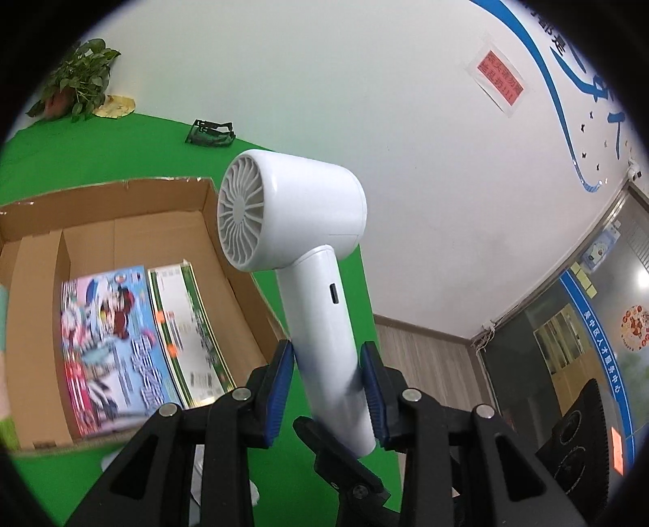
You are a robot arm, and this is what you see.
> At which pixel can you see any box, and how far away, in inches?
(121, 227), 12.7 in
